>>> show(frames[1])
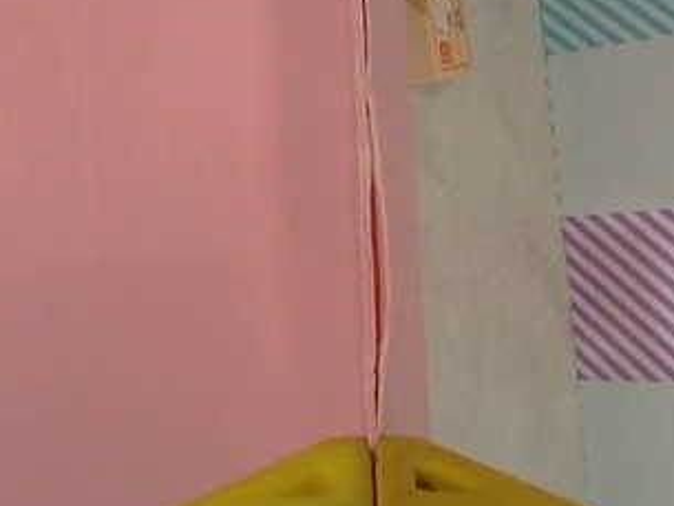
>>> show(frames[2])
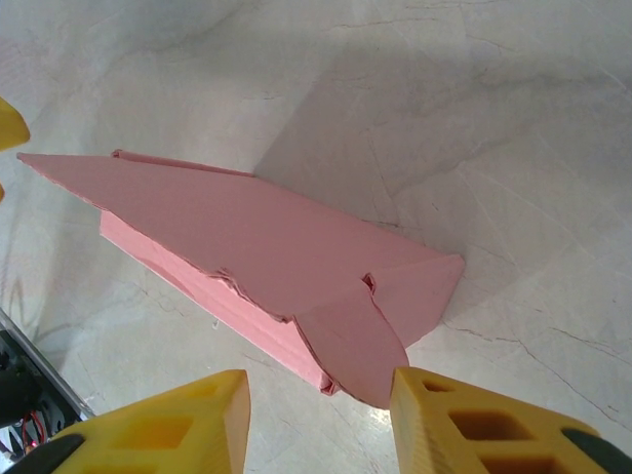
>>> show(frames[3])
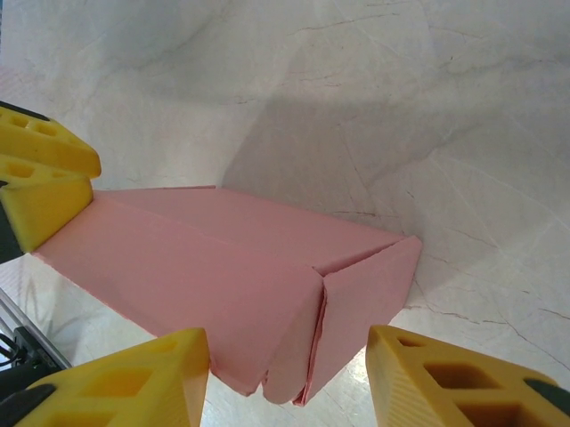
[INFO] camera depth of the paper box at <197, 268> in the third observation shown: 12.6 cm
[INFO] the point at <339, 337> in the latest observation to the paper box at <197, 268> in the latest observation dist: 5.7 cm
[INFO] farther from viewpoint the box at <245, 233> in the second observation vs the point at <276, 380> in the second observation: the point at <276, 380> in the second observation
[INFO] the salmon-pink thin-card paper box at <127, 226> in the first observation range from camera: 15.5 cm
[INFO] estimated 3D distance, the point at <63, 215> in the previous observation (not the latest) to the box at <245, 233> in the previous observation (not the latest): 38.5 cm
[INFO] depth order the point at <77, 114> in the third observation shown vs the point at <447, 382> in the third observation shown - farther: the point at <77, 114> in the third observation shown
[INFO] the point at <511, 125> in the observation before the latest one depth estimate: 19.1 cm
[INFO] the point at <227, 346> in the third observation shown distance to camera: 9.9 cm
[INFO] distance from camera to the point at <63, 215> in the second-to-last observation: 43.3 cm
